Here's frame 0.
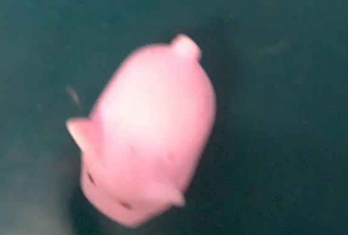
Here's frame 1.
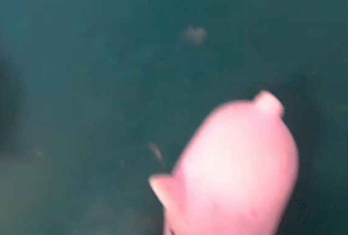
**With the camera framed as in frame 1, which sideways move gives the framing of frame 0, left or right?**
right

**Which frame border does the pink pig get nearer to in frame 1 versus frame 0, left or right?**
right

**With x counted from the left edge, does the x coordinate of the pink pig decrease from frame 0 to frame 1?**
no

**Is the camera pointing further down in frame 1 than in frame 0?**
no

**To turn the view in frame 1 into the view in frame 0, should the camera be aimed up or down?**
down

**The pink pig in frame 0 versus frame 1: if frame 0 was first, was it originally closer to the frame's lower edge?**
no

